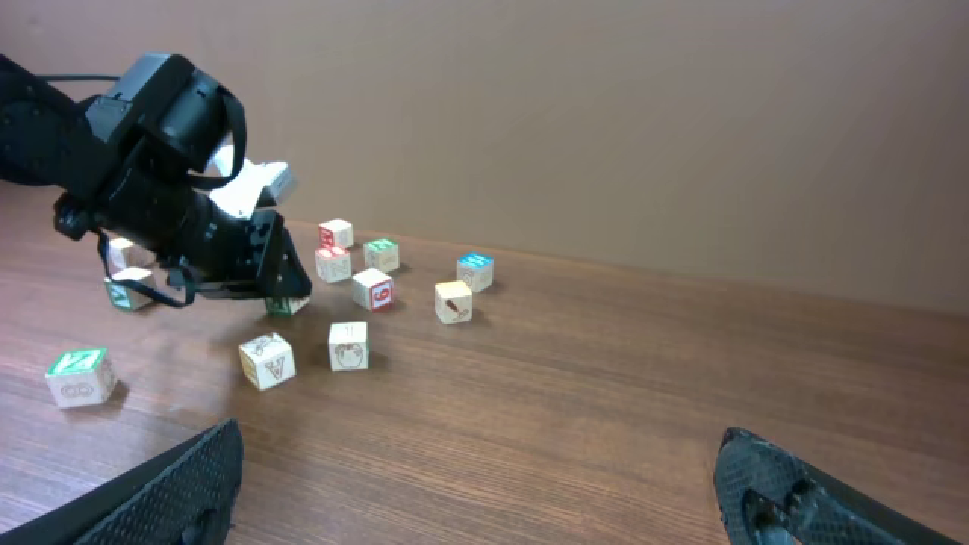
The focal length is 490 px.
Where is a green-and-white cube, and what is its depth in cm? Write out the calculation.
Location: (82, 379)
Edge pixels: (76, 350), (85, 405)
Apparent size = sqrt((85 - 76)**2 + (405 - 350)**2) = 56 px
Physical size ~ 4.2 cm
Distance = focal length * physical size / apparent size = 490 * 4.2 / 56 = 36.8 cm
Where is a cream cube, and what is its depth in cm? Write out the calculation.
Location: (267, 350)
Edge pixels: (244, 370), (292, 350)
Apparent size = sqrt((292 - 244)**2 + (370 - 350)**2) = 52 px
Physical size ~ 4.0 cm
Distance = focal length * physical size / apparent size = 490 * 4.0 / 52 = 37.7 cm
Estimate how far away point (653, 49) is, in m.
0.51
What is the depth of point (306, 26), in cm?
60.1
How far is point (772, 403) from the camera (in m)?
0.39
